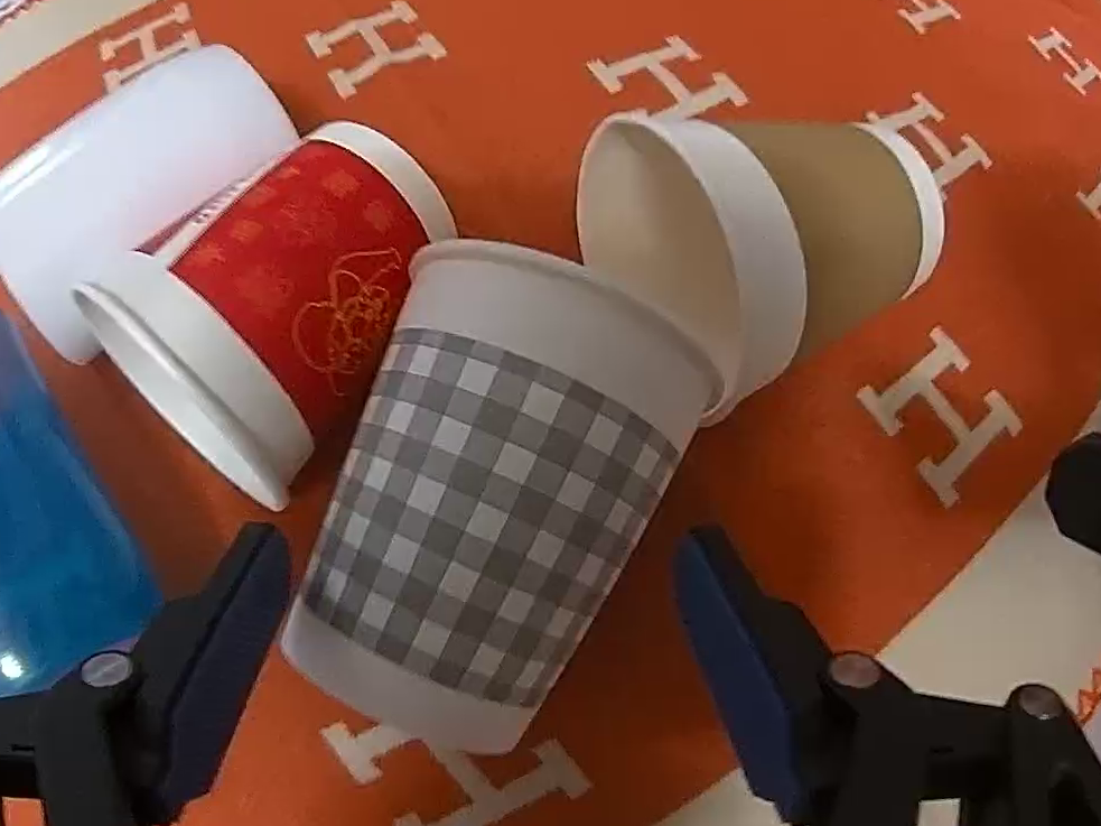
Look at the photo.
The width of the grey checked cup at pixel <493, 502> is 6 cm.
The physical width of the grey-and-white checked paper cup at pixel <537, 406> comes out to 6 cm.
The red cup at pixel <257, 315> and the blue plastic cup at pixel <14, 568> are 8 cm apart.
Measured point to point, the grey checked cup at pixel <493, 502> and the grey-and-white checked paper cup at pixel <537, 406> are 2 cm apart.
